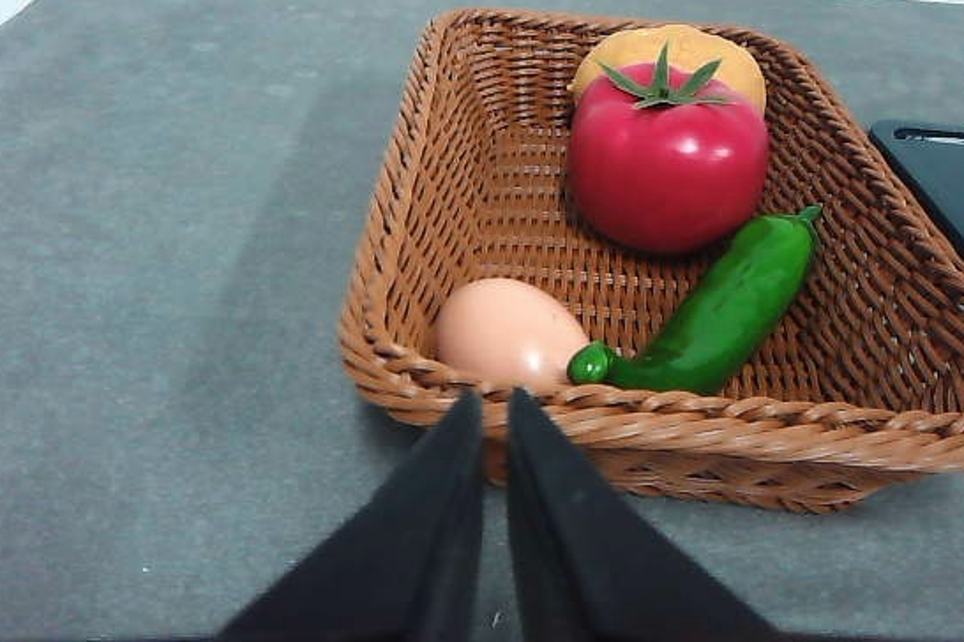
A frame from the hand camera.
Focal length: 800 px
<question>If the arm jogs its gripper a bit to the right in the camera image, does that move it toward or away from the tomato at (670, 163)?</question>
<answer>toward</answer>
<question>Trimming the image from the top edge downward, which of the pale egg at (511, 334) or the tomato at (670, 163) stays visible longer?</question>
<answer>the pale egg</answer>
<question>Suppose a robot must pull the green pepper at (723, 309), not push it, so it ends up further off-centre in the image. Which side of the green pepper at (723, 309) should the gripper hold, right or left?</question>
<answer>right</answer>
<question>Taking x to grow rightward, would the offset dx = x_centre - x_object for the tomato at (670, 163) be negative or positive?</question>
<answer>negative</answer>
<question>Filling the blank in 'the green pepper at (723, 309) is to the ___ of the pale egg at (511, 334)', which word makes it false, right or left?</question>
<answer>left</answer>
